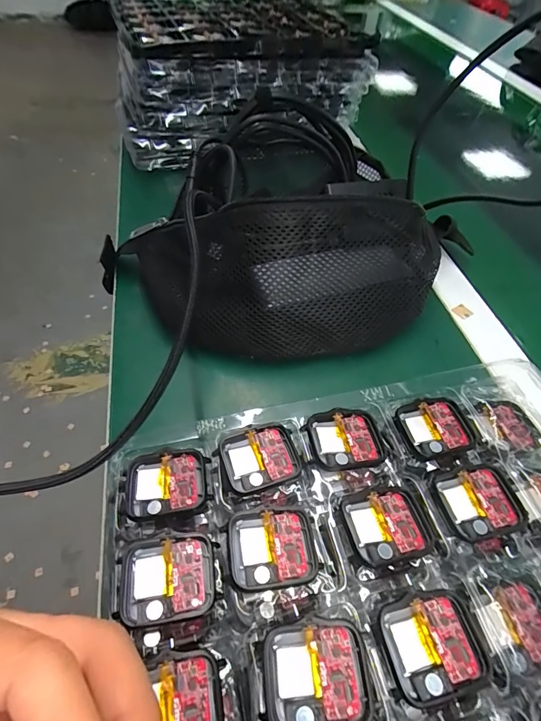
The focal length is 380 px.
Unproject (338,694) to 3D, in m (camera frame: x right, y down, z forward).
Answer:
(0.028, 0.138, 0.156)

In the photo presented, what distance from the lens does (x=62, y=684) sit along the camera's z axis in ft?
0.36

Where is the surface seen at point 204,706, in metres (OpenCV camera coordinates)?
(-0.027, 0.143, 0.157)

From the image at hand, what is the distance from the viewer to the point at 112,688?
12.6 cm

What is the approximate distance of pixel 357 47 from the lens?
0.46 metres

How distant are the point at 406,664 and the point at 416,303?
0.24m

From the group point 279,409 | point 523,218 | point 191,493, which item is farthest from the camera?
point 523,218

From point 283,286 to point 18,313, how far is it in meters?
1.25

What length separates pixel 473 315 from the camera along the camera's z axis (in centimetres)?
34.9

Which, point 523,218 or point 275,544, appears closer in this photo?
point 275,544

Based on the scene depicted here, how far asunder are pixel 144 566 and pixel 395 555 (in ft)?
0.41

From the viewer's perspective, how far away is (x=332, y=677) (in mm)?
159

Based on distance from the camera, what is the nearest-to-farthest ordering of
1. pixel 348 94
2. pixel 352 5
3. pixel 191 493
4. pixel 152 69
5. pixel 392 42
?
pixel 191 493 < pixel 152 69 < pixel 348 94 < pixel 352 5 < pixel 392 42

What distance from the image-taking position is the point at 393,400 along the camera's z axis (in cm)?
25.1

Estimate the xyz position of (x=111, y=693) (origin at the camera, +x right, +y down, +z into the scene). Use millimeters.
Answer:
(-52, 110, 125)

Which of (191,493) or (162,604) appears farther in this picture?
(191,493)

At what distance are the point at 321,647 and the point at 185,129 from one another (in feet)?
1.67

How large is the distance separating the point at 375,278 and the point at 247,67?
315 mm

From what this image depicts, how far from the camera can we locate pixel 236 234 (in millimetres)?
276

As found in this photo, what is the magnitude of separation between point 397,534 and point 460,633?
0.05 m

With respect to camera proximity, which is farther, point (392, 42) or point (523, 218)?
point (392, 42)

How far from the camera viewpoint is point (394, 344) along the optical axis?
319mm

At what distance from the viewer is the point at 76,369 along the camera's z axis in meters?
1.12
